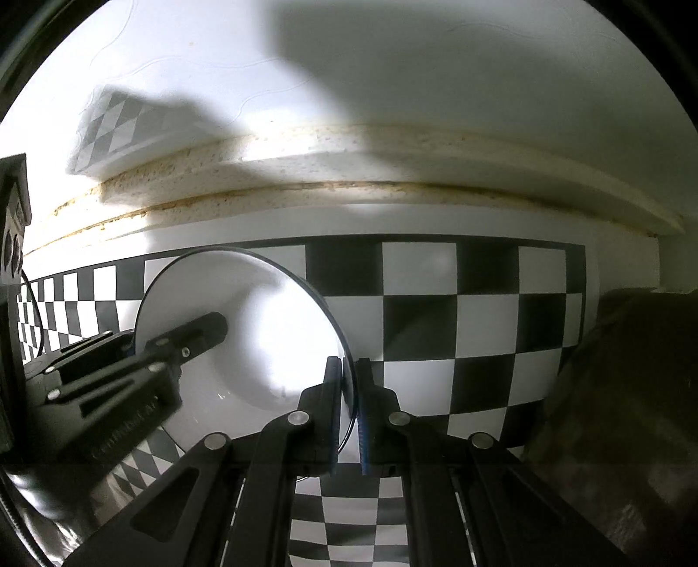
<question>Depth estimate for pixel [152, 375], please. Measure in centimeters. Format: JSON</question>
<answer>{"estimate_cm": 8}</answer>
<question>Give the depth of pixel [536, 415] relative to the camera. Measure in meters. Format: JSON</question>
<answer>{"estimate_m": 0.15}</answer>
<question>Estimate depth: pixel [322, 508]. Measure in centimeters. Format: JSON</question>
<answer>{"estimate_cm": 17}</answer>
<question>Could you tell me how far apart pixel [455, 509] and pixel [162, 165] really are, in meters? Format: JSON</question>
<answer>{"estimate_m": 0.18}</answer>
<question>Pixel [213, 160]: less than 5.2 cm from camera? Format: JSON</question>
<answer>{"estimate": false}</answer>
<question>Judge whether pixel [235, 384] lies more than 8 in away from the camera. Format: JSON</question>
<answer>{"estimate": false}</answer>
